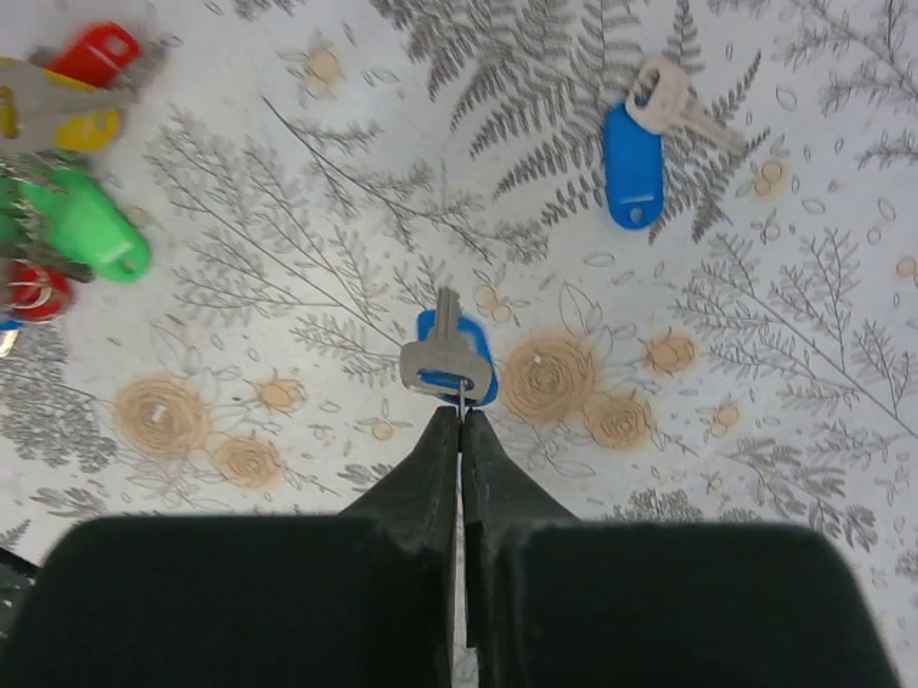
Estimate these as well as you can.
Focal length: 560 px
Prompt: open gripper how much for the blue tag @ (633, 149), in cm?
Response: 2.2

Prompt: Sanity check: how long is the blue tag @ (633, 149) really, in cm?
Response: 4.1

Prompt: Depth reading at the blue tag @ (633, 149), in cm?
Response: 21.2

